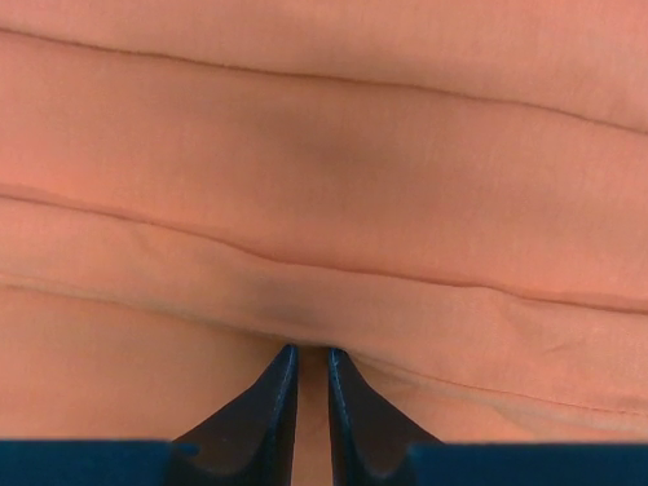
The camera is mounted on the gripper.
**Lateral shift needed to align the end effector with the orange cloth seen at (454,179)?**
Probably 4 cm right.

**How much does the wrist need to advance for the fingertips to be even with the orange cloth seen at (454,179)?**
3 cm more.

